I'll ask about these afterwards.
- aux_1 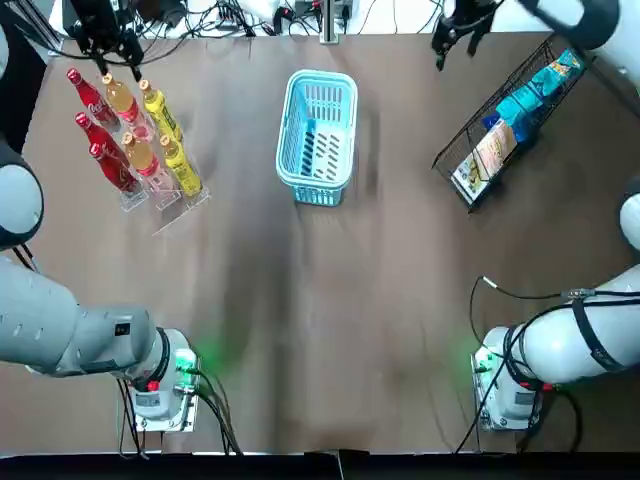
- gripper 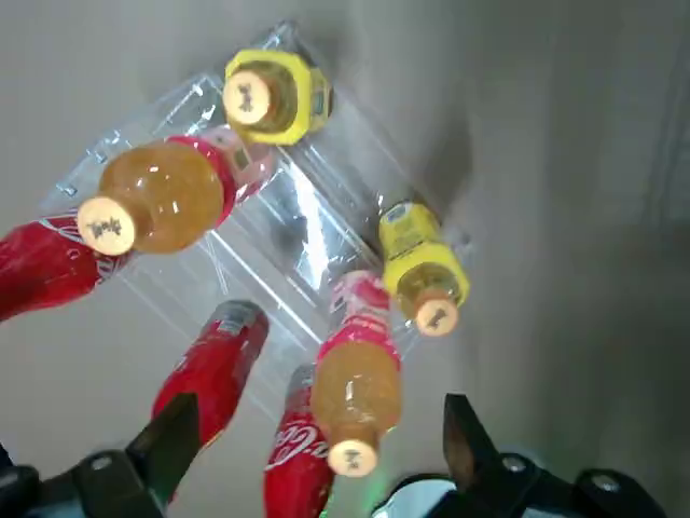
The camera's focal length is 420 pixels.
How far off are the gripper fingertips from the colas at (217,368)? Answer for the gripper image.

158 millimetres.

